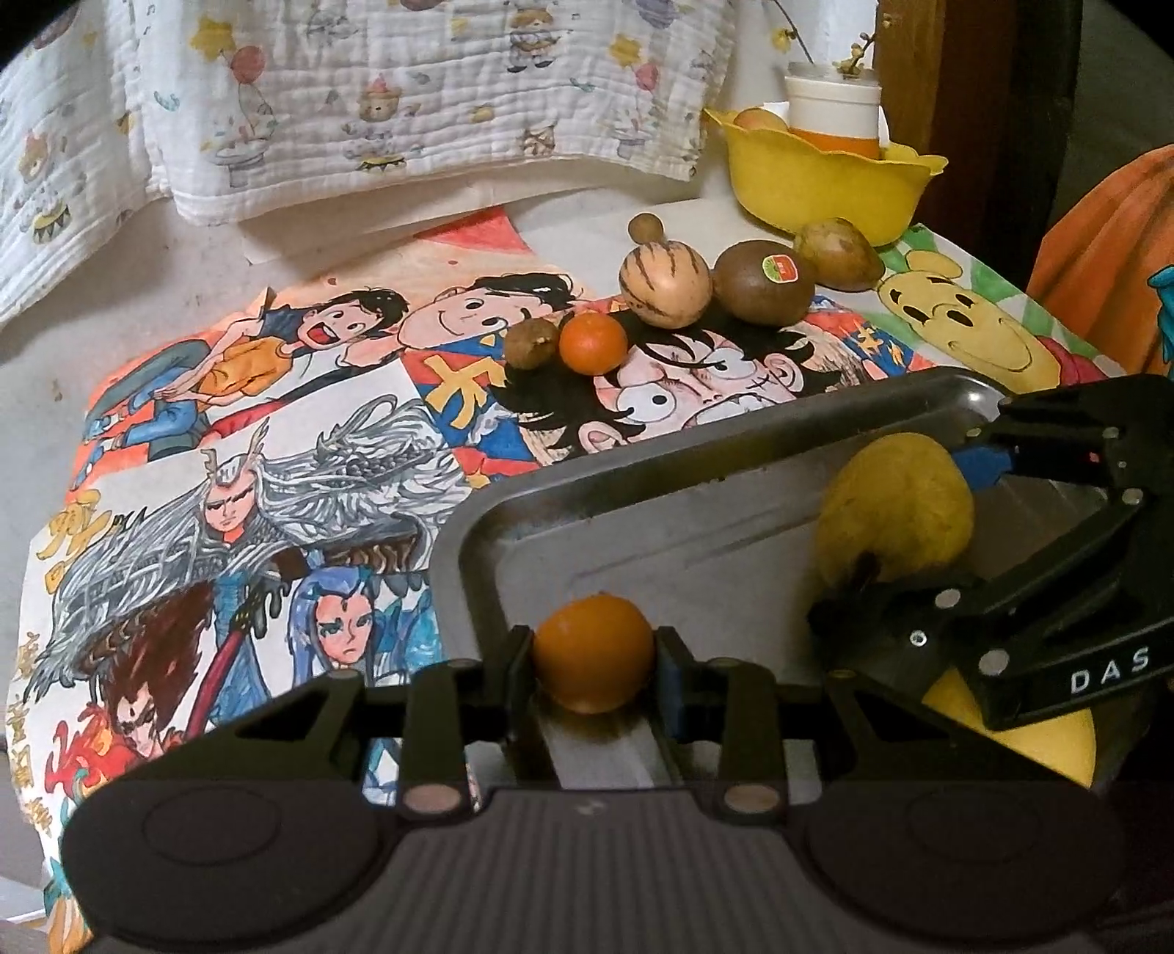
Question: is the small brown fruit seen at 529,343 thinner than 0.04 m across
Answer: yes

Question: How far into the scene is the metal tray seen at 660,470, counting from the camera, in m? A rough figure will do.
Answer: Roughly 0.22 m from the viewpoint.

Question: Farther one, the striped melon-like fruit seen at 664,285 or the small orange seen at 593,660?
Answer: The striped melon-like fruit is the farther one.

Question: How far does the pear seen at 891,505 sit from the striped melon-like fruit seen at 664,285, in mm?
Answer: About 185 mm.

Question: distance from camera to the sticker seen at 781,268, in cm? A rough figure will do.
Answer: 28 cm or so.

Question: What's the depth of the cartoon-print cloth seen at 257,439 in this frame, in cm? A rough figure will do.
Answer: The depth is 25 cm.

